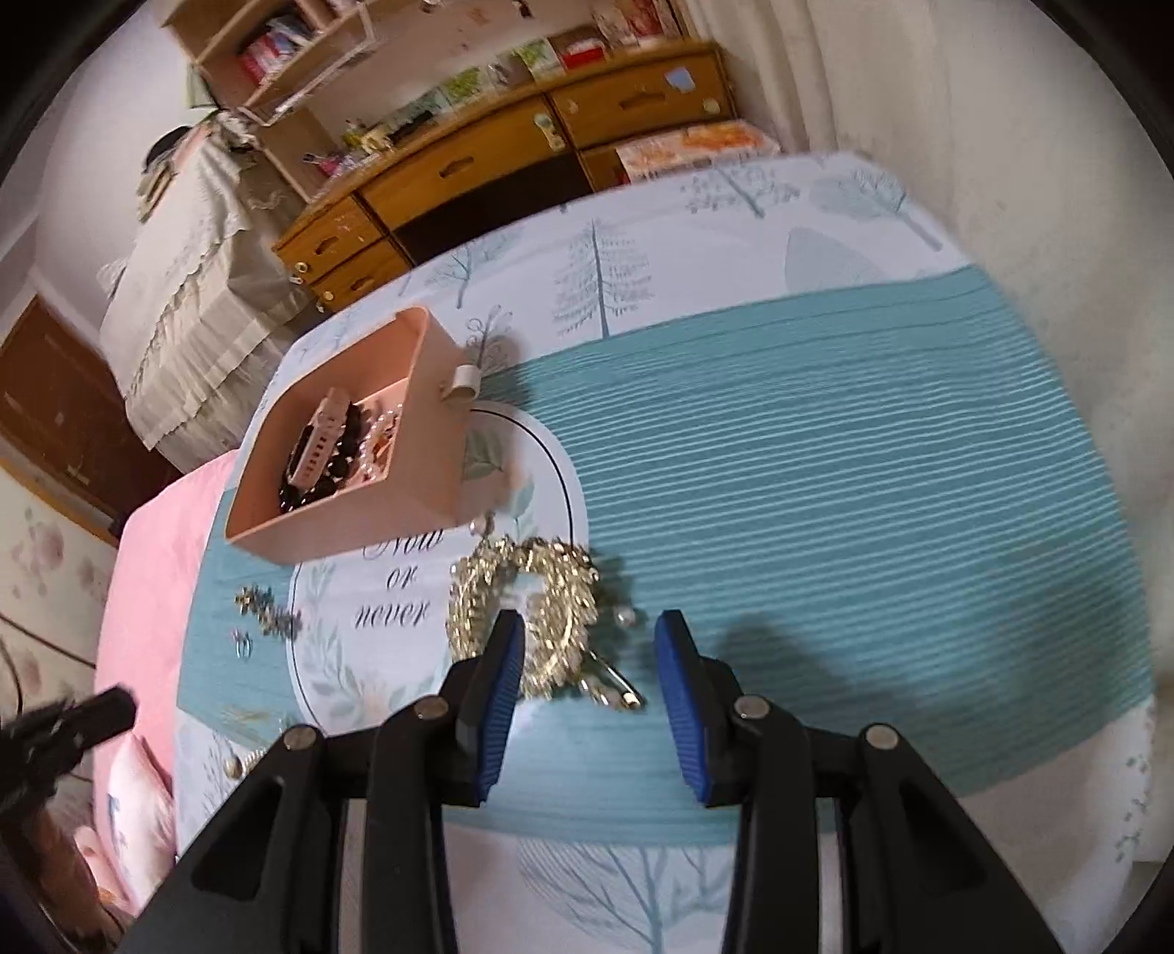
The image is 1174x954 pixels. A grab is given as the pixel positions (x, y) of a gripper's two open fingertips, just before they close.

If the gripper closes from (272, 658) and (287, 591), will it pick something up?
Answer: Yes

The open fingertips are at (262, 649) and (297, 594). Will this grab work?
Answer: Yes

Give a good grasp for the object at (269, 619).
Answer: [[273, 654], [286, 596]]

